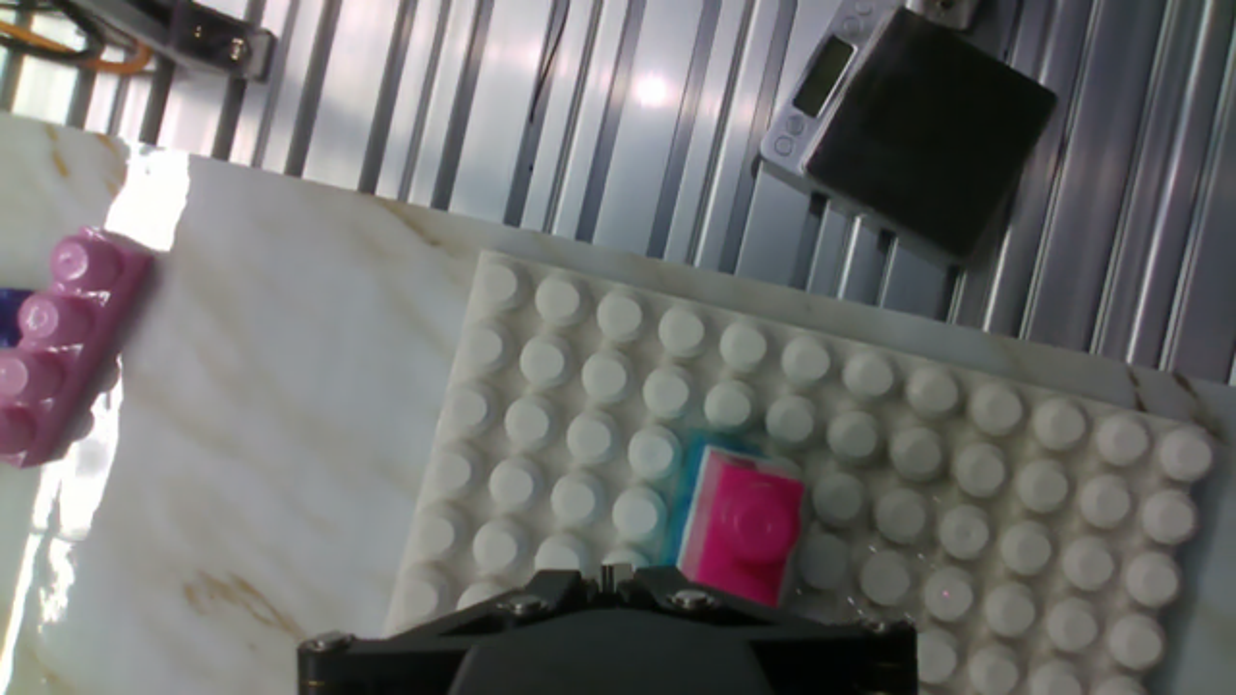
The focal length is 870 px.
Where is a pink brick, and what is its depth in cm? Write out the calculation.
Position in the image: (70, 317)
Opposite edges: (8, 462), (112, 236)
Size in the image = √((112 - 8)² + (462 - 236)²) = 249 px
Real size ≈ 12.5 cm
Distance from the camera = focal length · real size / size in the image = 870 · 12.5 / 249 = 43.7 cm
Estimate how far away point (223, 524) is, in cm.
46.8
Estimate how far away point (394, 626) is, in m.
0.435
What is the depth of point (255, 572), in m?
0.468
